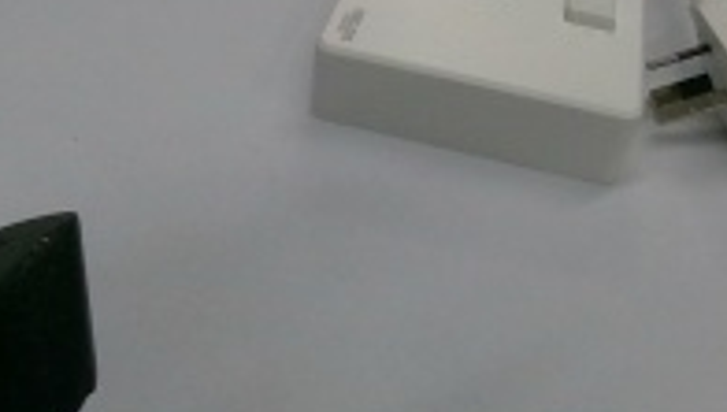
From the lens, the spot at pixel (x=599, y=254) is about 201 millimetres away.
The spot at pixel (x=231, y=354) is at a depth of 174 millimetres.
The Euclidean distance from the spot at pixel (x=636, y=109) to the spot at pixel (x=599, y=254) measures 38 millimetres.
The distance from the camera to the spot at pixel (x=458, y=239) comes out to 201 millimetres.
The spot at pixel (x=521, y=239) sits 203 millimetres from the camera.
